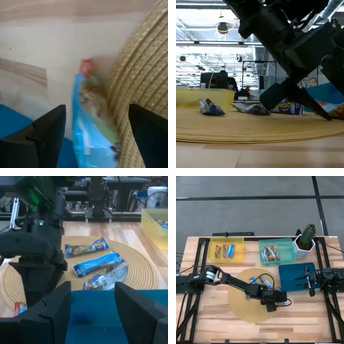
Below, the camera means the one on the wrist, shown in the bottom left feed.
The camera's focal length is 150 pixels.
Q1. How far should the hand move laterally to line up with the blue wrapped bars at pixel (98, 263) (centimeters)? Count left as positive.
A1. -3.4

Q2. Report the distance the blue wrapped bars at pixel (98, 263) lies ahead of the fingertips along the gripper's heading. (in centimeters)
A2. 23.9

